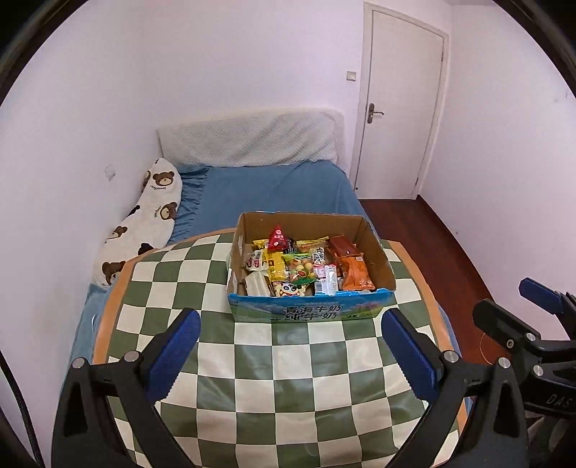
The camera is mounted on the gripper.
Is the white door @ <396, 107> at less than 0.72m from the camera? Answer yes or no. No.
Which is the more distant of the cardboard box @ <309, 312> and the blue sheet @ <273, 190>? The blue sheet is more distant.
distance from camera to the green checked table @ <288, 378>? That's 0.388m.
Point <140, 85> — depth? Somewhere near 1.027m.
Give me the range from the camera to the bear-print pillow @ <144, 219>. 1.127m from the camera.
Find out if point <258, 179> is farther than 0.8m from the camera
Answer yes or no. Yes.
Depth check: which is nearer the camera, point <117, 175> or point <281, 321>? It looks like point <281, 321> is nearer.
